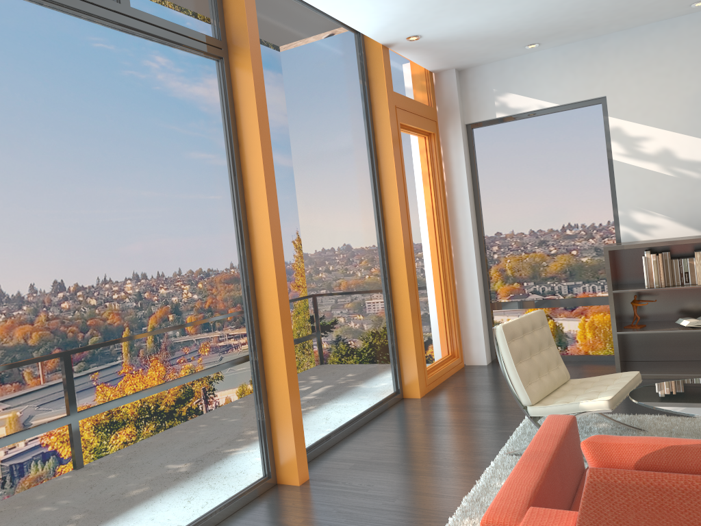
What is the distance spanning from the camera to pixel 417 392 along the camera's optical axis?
5.40m

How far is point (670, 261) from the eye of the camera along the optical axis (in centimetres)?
516

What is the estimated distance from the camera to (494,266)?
6.53 m

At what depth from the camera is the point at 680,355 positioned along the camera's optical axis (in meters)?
5.54

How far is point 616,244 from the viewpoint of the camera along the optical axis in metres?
5.38

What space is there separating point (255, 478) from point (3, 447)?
63.2 inches

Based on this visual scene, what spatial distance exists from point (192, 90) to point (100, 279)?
49.5 inches

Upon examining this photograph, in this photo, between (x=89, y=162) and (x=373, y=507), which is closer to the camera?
(x=89, y=162)

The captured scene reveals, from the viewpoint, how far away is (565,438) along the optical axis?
2219 millimetres

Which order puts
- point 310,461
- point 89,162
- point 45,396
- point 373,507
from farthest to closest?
point 310,461
point 373,507
point 89,162
point 45,396

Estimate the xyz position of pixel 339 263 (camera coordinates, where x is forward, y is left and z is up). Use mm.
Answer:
(4741, 83, -44)

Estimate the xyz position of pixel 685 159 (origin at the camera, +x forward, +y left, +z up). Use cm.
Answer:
(555, -306, 89)

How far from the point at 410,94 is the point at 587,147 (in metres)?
1.83

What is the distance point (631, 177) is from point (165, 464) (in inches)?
191

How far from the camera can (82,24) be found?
9.29 feet

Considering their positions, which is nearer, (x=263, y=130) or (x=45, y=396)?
(x=45, y=396)

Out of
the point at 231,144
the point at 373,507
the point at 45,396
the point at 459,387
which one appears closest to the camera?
the point at 45,396

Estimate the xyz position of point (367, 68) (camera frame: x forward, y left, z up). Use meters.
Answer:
(5.42, -0.15, 1.68)

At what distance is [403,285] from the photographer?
212 inches

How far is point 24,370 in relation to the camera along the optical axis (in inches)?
96.0

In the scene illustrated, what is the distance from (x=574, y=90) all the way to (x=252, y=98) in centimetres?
368

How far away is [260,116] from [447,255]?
3.25 m

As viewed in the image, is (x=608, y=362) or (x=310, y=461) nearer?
(x=310, y=461)
